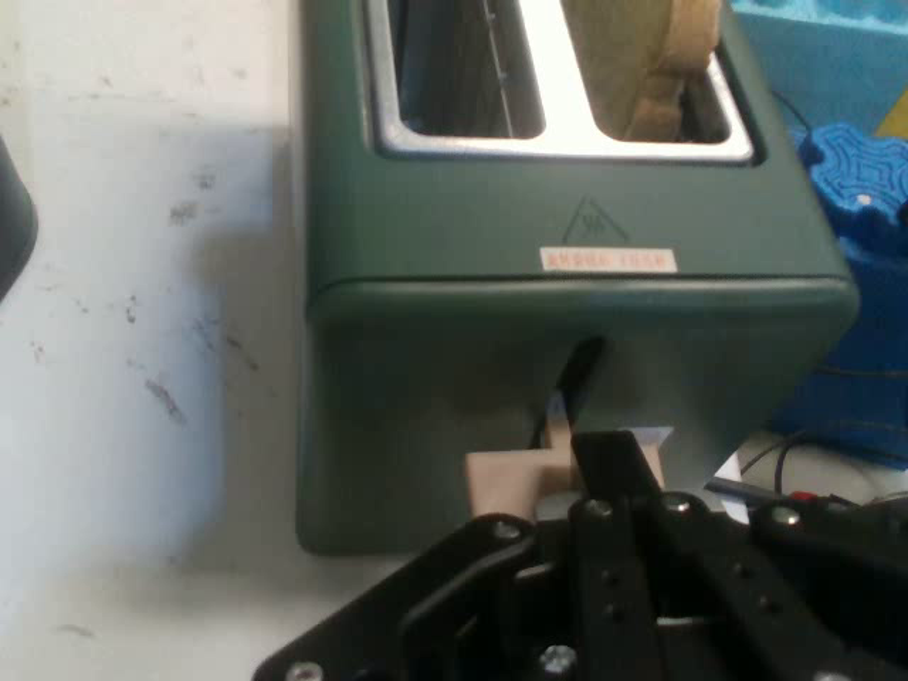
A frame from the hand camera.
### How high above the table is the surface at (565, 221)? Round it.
Its height is 0.16 meters.

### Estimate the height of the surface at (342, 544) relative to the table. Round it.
It's 0.02 meters up.

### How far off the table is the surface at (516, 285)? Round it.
It's 0.15 meters up.

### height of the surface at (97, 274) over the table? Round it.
It's 0.00 meters up.

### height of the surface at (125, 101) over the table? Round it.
Its height is 0.00 meters.

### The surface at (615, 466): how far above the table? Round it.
Its height is 0.15 meters.

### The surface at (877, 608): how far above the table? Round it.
It's 0.18 meters up.

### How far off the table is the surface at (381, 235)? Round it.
It's 0.15 meters up.

